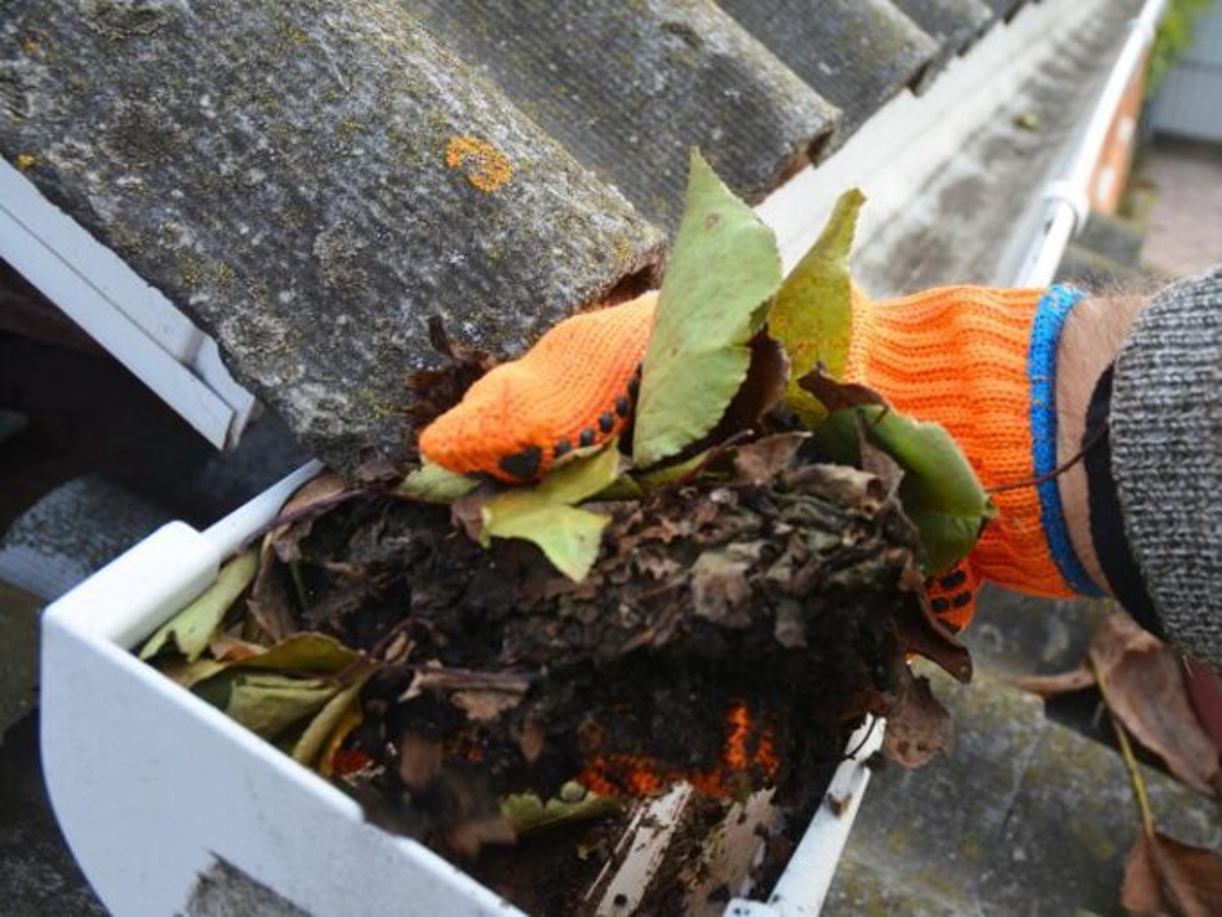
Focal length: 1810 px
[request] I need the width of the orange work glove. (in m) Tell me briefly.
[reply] 0.101 m wide.
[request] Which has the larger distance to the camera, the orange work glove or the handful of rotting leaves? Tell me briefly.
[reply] The orange work glove, I'd say.
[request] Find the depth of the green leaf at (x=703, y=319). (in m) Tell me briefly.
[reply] Its depth is about 0.498 m.
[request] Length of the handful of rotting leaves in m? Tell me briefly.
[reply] Somewhere around 0.202 m.
